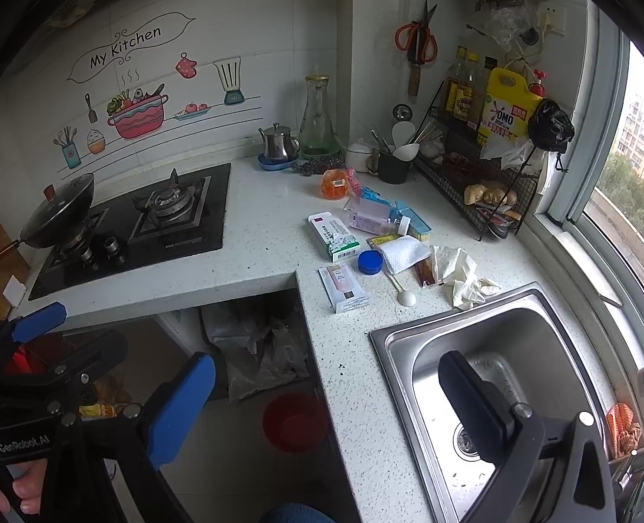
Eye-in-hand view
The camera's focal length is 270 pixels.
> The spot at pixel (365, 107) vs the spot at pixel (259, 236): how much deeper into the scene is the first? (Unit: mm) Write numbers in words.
One hundred eleven millimetres.
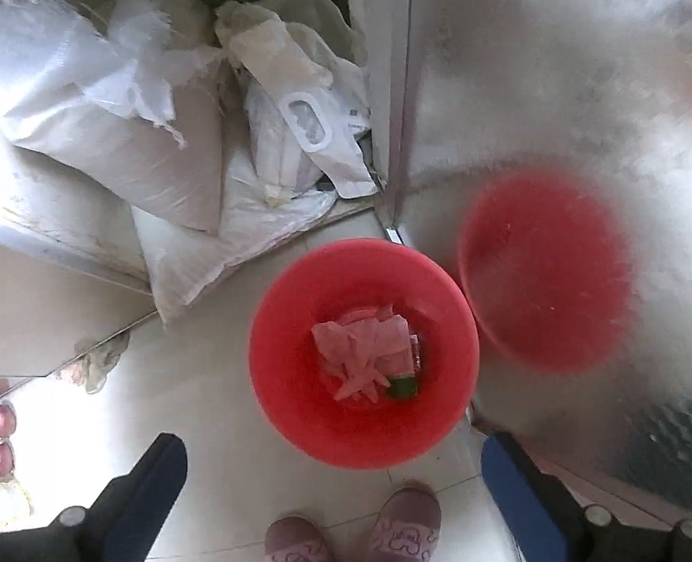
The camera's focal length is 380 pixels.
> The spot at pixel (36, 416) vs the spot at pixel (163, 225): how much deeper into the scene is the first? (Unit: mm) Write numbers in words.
One hundred forty millimetres.
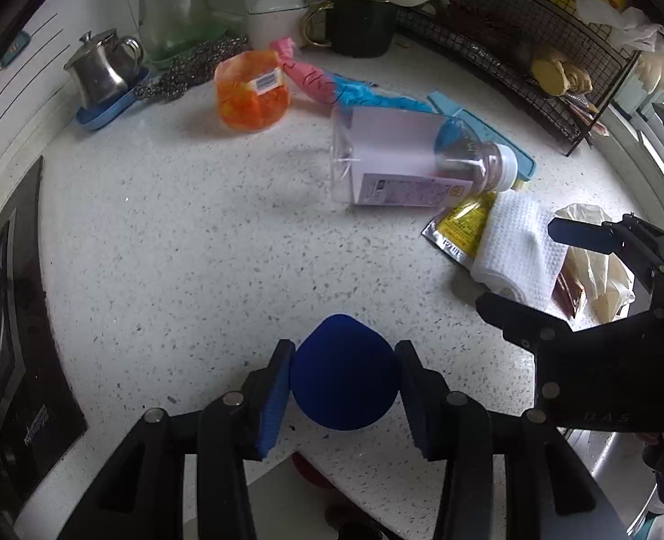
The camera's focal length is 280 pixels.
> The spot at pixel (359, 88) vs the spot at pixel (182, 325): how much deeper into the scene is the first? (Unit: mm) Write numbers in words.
Forty-eight millimetres.
